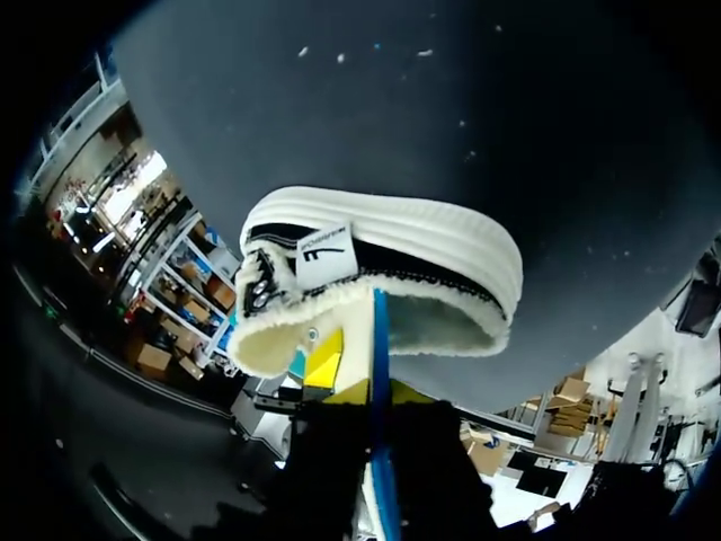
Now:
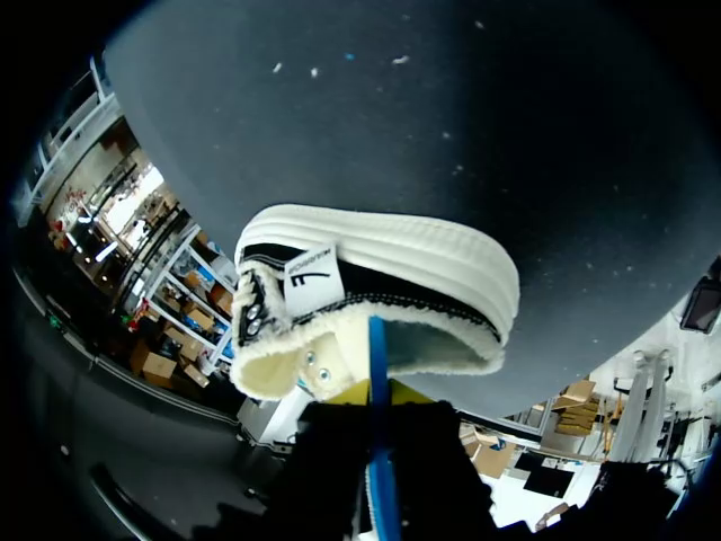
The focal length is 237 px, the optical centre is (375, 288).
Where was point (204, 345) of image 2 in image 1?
[199, 337]
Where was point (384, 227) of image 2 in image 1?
[396, 209]
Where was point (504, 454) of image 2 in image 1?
[497, 453]
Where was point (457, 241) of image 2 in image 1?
[467, 224]
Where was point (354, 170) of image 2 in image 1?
[369, 155]
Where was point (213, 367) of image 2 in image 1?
[208, 360]
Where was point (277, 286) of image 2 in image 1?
[287, 263]
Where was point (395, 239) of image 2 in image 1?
[408, 220]
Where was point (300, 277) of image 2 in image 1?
[313, 253]
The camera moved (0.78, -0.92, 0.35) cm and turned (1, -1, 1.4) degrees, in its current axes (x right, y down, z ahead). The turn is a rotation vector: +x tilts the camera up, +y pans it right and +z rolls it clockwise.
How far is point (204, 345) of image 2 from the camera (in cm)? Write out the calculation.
Match in image 1: (199, 337)
Lens distortion: too large to triangulate
Depth by eye: about 221.5 cm
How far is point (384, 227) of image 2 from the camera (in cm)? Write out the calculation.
Match in image 1: (396, 209)
Lens distortion: small
Without the rotation = (396, 209) rotated by (-1, 1, -1.4) degrees = (398, 213)
Disparity in x = 398 - 384 = 14 px
Pixels from centre = 398 - 375 = 23 px
Depth = (focal length * move right - pixels from centre * move ahead) / disparity = (237 * 0.78 - 23 * 0.35) / 14 = (184.86 - 8.05) / 14 = 176.81 / 14 = 12.6 cm
